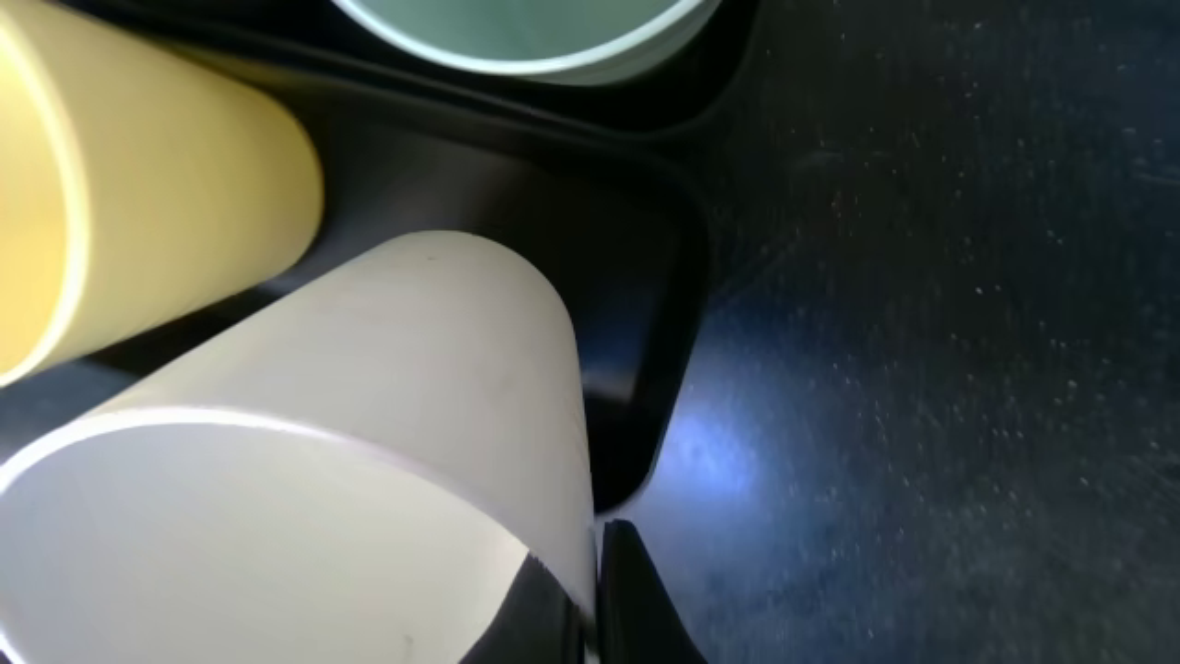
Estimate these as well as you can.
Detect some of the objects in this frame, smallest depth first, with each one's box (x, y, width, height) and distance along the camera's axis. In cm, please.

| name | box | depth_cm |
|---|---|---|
| black tray | [66, 0, 694, 140] | 15.5 |
| black tray | [96, 48, 612, 463] | 16.7 |

